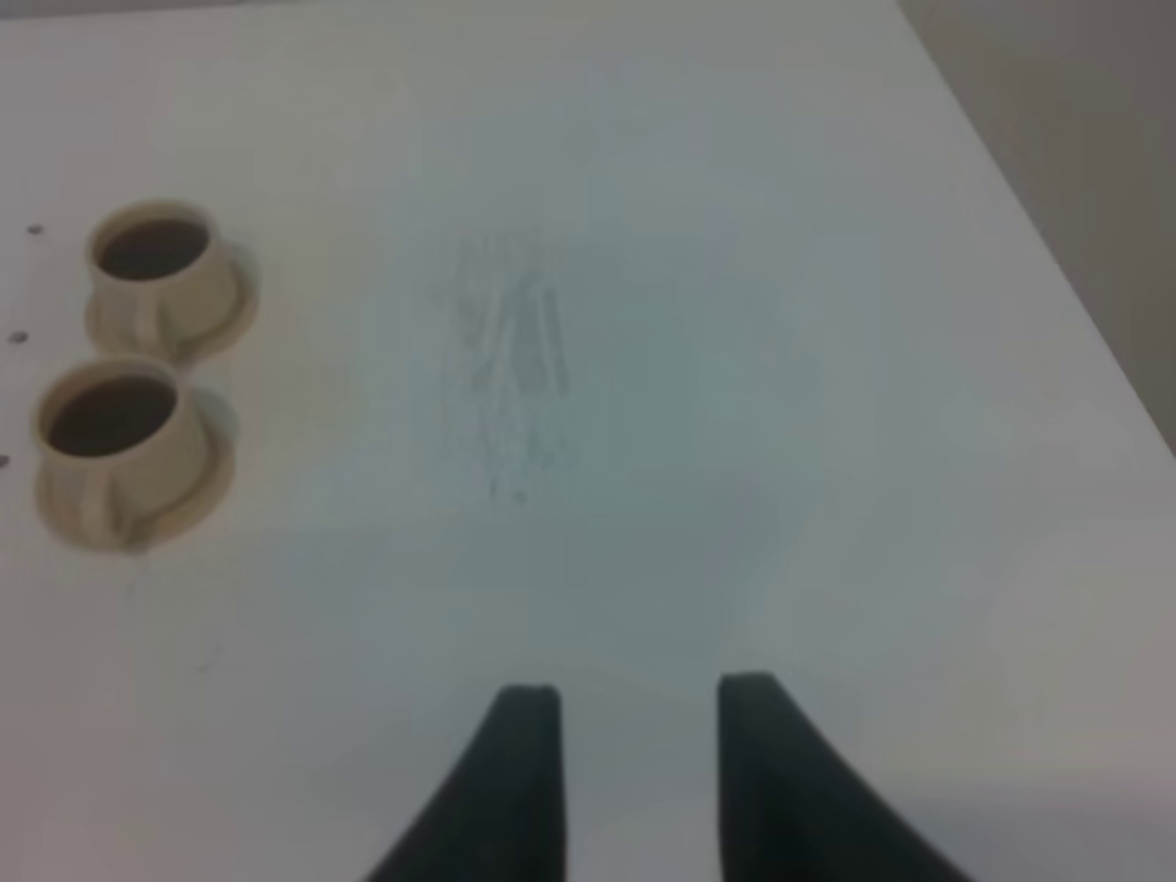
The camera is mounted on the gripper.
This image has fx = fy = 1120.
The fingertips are 24.0 centimeters off the tabletop.
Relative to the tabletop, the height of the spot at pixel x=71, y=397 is 3.4 centimeters.
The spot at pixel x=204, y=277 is 2.8 centimeters above the tabletop.
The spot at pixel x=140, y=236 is 3.0 centimeters above the tabletop.
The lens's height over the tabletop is 35.1 centimeters.
